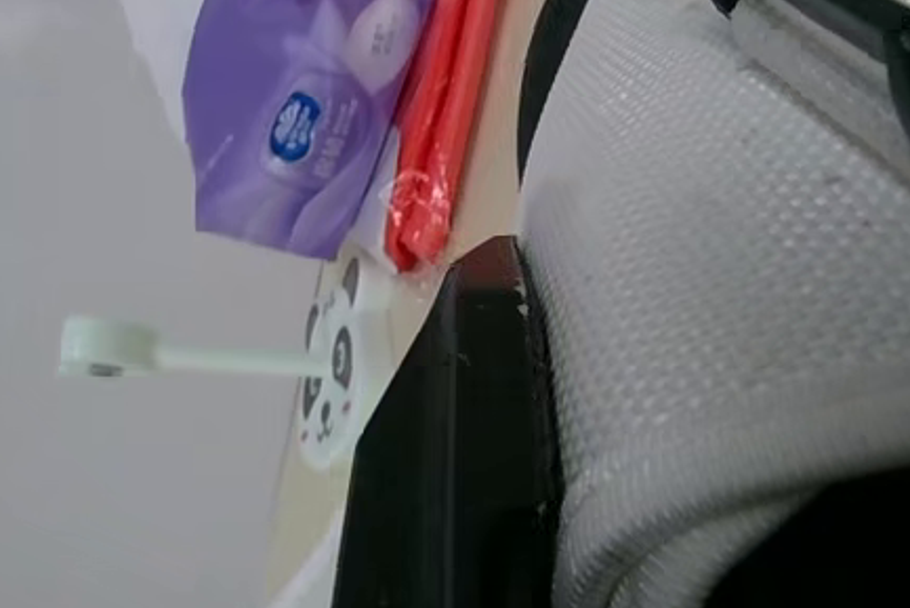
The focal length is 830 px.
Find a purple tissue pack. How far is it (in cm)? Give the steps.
Position in the image: (318, 3)
Opposite edges: (194, 40), (393, 109)
Apparent size = sqrt((393 - 194)^2 + (109 - 40)^2) = 211 px
True size: about 7.8 cm
Depth = focal length * true size / apparent size = 830 * 7.8 / 211 = 30.7 cm
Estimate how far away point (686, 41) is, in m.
0.078
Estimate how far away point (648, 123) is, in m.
0.075
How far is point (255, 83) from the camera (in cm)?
30.0
